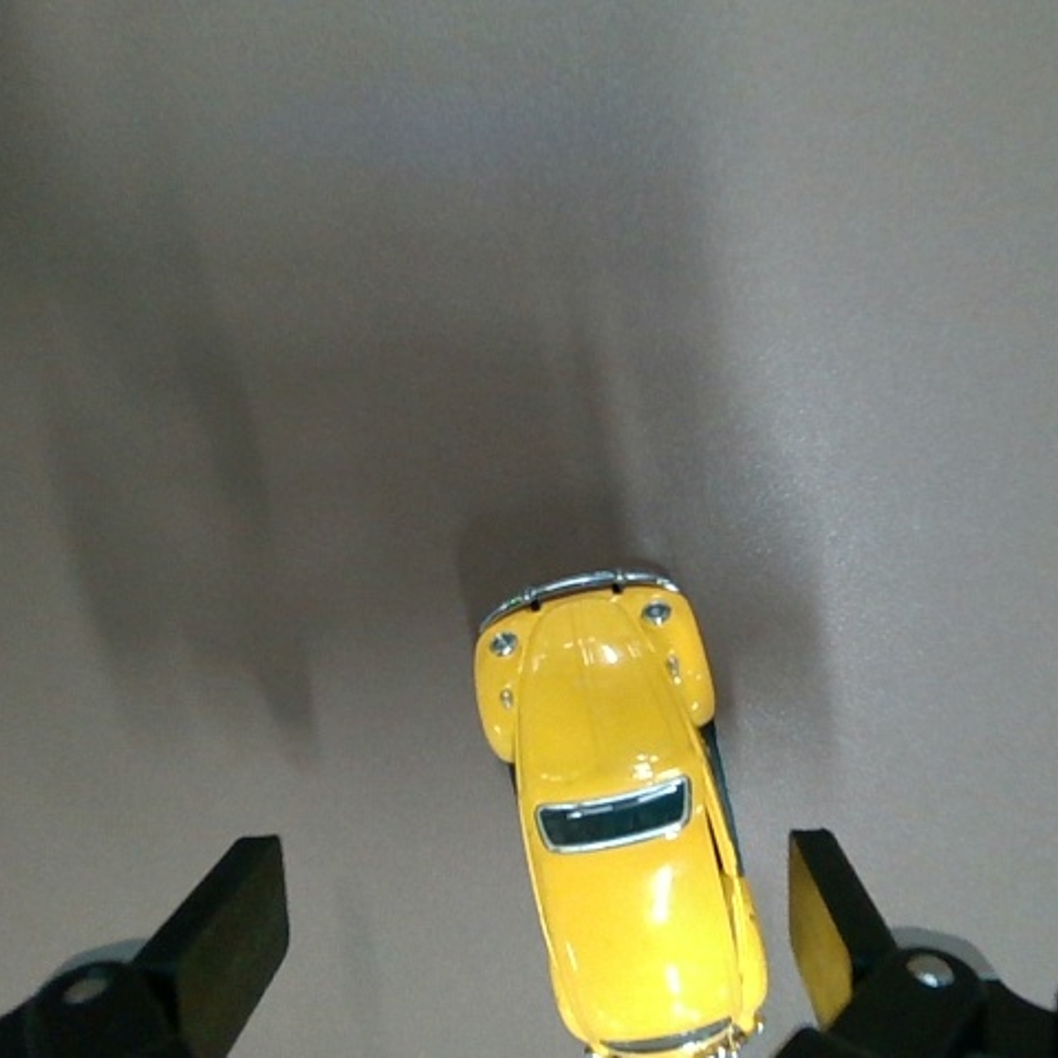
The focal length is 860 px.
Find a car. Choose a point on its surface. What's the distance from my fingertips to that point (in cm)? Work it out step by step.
Where the fingertips would meet: pixel (539, 843), depth ≈ 16.4 cm
Car: pixel (622, 849), depth ≈ 14.3 cm
Ahead = object depth - fingertip depth = 14.3 - 16.4 = -2.1 cm
Right of the fingertips ≈ 1.5 cm
Down from the fingertips ≈ -0.6 cm
Straight-line distance = sqrt(ahead^2 + right^2 + down^2) = sqrt((-2.1)^2 + 1.5^2 + (-0.6)^2) = 2.6 cm
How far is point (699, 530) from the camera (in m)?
0.175
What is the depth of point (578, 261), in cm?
16.7
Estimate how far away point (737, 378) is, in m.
0.170
